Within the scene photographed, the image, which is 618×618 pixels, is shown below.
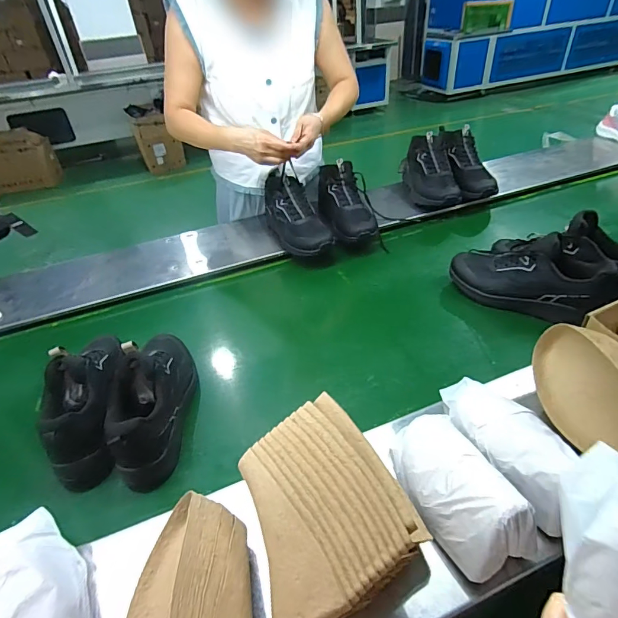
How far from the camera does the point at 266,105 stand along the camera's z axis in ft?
3.309

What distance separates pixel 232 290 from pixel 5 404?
52.1 centimetres

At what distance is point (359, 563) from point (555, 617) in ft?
0.529

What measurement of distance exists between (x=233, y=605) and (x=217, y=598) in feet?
0.058

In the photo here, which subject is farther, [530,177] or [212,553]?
[530,177]

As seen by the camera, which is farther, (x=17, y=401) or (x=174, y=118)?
(x=174, y=118)

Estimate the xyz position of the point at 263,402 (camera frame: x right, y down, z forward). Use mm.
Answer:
(-78, 161, 698)

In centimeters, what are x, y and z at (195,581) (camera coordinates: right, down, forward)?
(-10.6, 25.4, 37.6)

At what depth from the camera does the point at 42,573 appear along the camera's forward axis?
423 millimetres

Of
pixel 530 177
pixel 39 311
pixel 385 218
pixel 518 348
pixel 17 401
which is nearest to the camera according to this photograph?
pixel 518 348

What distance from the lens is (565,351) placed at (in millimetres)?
583

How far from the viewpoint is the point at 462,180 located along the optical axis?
114.4cm

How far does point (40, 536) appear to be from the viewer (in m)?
0.455

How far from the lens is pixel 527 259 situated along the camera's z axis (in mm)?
773

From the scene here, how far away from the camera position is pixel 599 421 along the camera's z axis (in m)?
0.553

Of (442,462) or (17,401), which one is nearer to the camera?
(442,462)

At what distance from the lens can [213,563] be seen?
0.397 m

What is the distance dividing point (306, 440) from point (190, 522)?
145 millimetres

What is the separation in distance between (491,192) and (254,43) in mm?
717

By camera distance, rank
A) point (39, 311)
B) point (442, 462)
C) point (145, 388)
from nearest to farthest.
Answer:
point (442, 462) → point (145, 388) → point (39, 311)

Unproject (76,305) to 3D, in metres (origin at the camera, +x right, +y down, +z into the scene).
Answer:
(-0.537, -0.008, 0.933)

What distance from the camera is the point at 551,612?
291 millimetres

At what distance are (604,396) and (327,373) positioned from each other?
414mm
